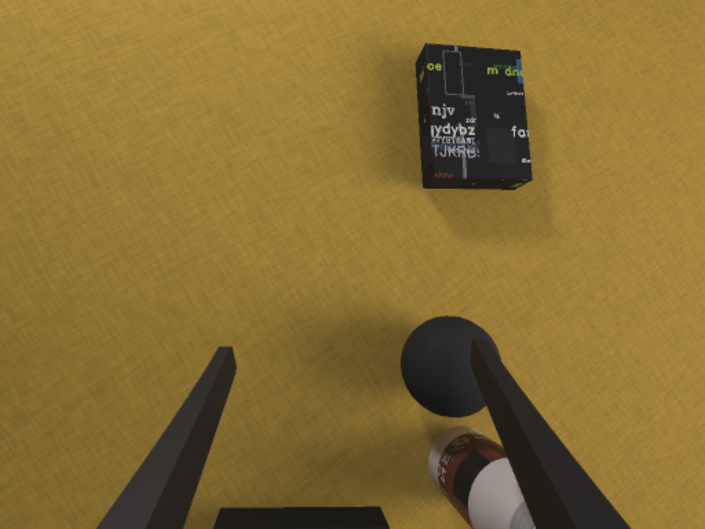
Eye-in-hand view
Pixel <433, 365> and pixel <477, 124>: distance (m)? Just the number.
0.159

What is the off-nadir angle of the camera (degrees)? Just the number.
12

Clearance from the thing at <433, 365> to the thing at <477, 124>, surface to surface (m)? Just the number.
0.087

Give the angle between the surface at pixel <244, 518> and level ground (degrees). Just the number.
90

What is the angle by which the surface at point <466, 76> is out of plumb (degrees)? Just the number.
90

